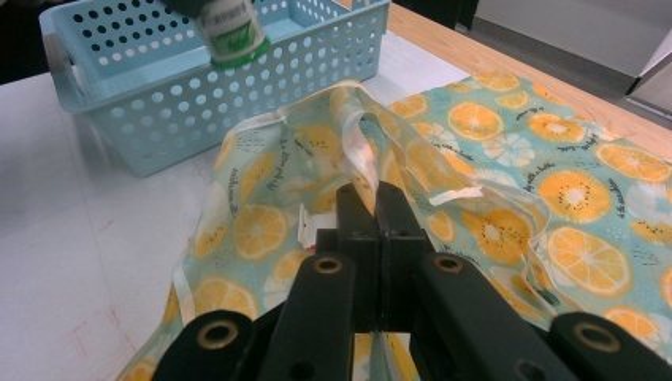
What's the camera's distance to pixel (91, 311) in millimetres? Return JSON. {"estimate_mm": 227}
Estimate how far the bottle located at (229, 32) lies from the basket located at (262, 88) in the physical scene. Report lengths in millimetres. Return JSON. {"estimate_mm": 125}
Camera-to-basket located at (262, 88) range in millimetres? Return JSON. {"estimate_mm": 309}
